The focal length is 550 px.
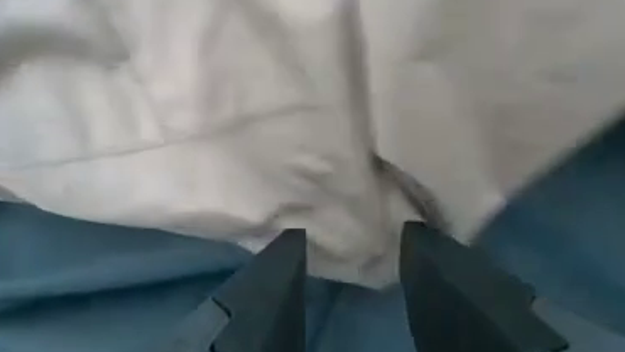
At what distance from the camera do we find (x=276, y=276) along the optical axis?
8.1cm

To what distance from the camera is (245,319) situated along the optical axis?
68 mm

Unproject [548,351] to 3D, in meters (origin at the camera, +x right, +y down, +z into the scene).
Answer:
(0.026, 0.019, 0.061)

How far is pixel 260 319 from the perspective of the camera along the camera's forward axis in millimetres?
68

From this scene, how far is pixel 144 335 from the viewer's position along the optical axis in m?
0.145

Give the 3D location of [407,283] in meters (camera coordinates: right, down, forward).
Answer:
(0.017, 0.020, 0.101)

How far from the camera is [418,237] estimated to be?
0.326ft

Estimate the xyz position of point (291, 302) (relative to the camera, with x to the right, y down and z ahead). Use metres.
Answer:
(-0.003, 0.018, 0.078)

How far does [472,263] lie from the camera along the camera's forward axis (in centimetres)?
8.7

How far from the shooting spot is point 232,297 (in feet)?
0.243

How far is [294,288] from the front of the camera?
81 millimetres

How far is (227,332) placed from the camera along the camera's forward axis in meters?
0.065
